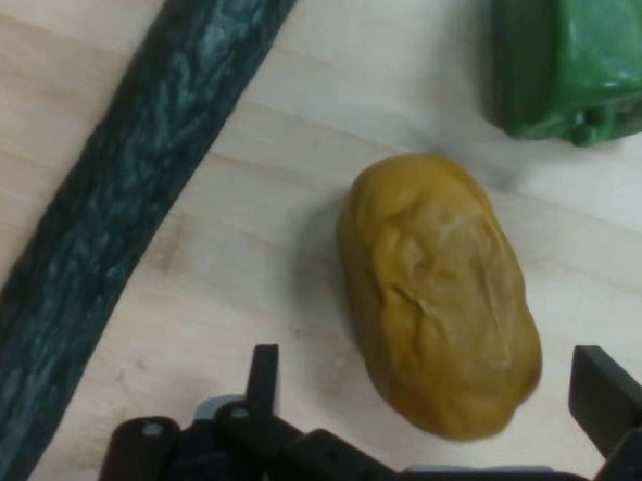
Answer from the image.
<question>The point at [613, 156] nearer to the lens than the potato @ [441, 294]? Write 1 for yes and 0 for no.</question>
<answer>0</answer>
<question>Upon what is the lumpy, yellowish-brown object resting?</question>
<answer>It is resting on a light-coloured wooden surface.</answer>
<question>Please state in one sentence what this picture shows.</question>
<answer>The picture shows a yellowish-brown, potato-like object between a long dark green, cucumber-like object and a blocky green object on a light wooden surface, with parts of a black gripper at the bottom.</answer>
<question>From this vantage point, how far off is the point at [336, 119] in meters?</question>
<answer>0.248 m</answer>
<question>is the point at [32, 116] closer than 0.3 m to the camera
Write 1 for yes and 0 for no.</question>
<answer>1</answer>
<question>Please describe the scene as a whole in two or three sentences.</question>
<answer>A lumpy, yellowish-brown object resembling a potato rests on a pale wooden surface. A long, dark green object resembling a cucumber extends diagonally along the left side, and a glossy, blocky green object is partly visible in the upper right corner. Black gripper parts appear along the lower edge of the image.</answer>
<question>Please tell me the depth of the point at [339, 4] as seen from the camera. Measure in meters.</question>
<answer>0.253 m</answer>
